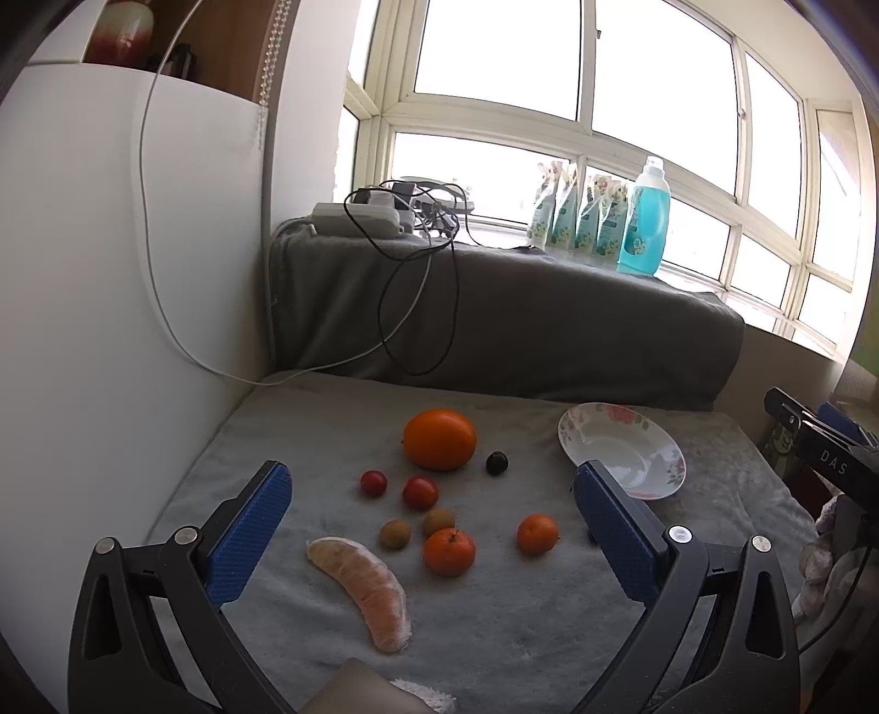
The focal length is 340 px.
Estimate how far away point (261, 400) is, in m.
0.402
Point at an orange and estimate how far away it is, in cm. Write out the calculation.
Position in the image: (438, 437)
Endpoints: (402, 439), (476, 439)
Span in the image = 476 - 402 = 74 px
True span: about 7.5 cm
Depth = focal length * true span / span in the image = 340 * 7.5 / 74 = 34.5 cm
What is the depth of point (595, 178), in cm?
70.2
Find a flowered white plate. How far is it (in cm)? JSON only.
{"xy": [636, 450], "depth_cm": 38.3}
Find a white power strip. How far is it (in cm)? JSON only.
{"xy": [379, 221], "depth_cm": 42.5}
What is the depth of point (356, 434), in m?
0.377
